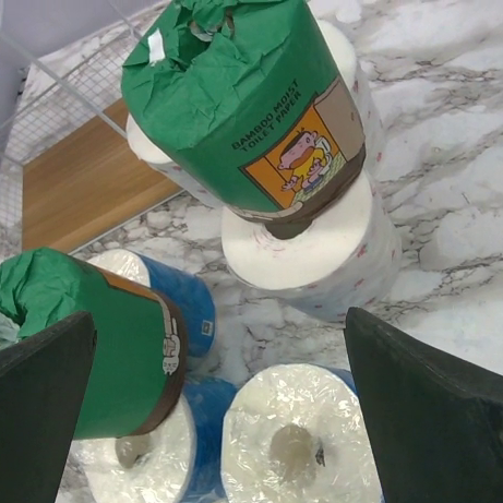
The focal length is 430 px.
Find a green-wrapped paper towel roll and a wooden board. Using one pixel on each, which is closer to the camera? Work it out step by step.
Green-wrapped paper towel roll: pixel (234, 84), depth ≈ 18.9 cm
Wooden board: pixel (87, 184), depth ≈ 58.2 cm
Compare the depths: 18.9 < 58.2
Closer to the camera: green-wrapped paper towel roll
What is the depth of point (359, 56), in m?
0.436
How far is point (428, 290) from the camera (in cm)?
34.4
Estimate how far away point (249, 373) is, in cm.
40.4
